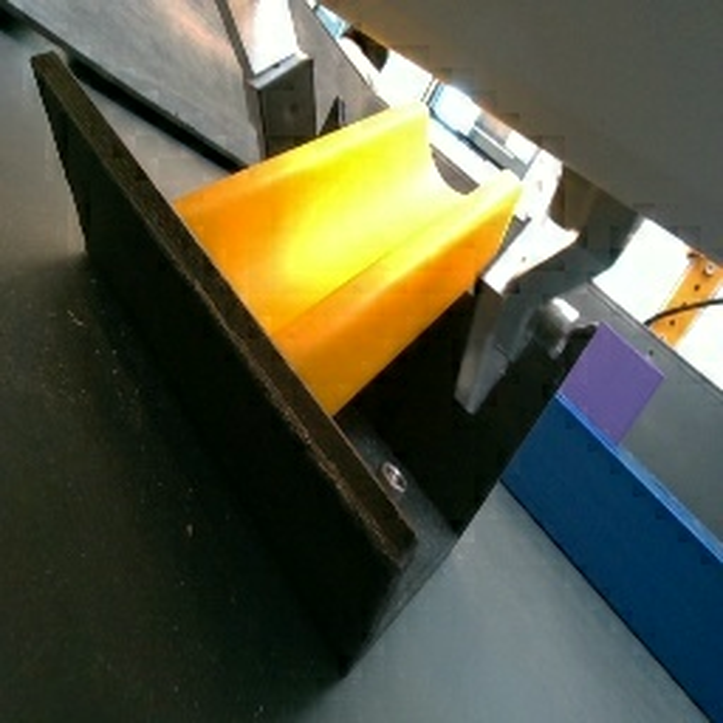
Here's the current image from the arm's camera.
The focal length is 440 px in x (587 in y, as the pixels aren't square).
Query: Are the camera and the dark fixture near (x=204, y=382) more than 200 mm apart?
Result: no
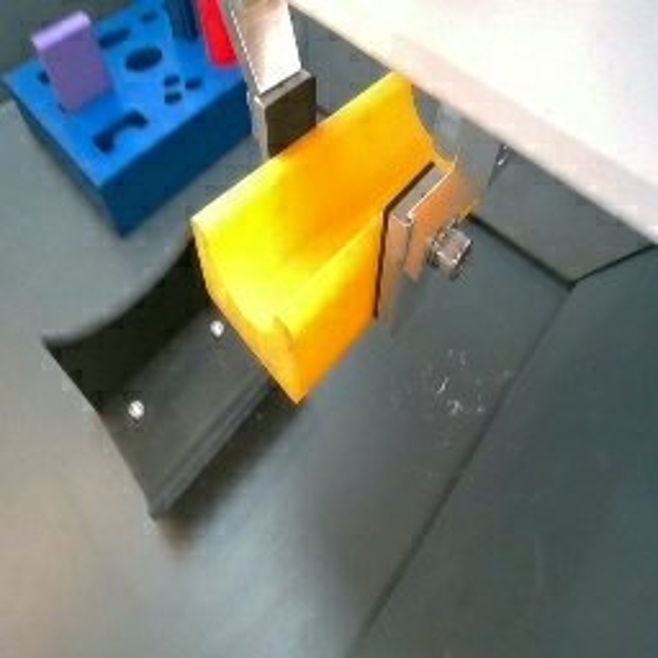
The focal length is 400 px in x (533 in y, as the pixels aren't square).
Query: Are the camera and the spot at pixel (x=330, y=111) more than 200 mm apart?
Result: yes
